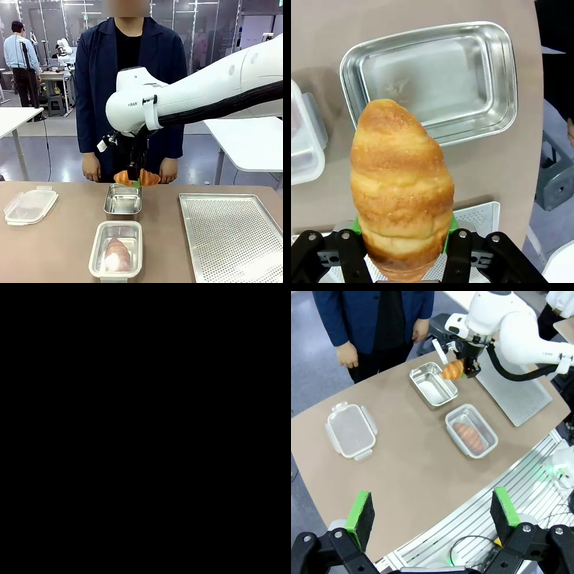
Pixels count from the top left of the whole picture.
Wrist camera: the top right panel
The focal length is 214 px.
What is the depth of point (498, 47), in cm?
21.0
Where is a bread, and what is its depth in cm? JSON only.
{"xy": [400, 194], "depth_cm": 9.0}
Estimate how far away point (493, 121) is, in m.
0.246
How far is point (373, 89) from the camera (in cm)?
26.0
